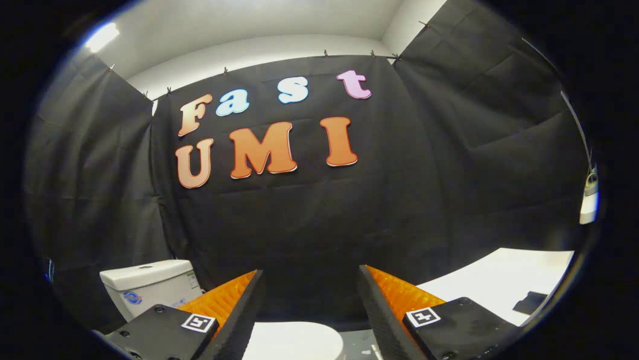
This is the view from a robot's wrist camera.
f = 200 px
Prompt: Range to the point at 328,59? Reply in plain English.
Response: Roughly 1.278 metres.

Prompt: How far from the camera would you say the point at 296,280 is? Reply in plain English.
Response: Somewhere near 1.052 metres.

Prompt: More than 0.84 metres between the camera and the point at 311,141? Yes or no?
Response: Yes

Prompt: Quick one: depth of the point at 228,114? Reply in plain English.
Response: Roughly 1.219 metres.

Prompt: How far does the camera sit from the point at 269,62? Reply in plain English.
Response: 1.290 metres.

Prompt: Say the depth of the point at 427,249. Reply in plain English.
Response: Roughly 1.026 metres from the viewpoint.

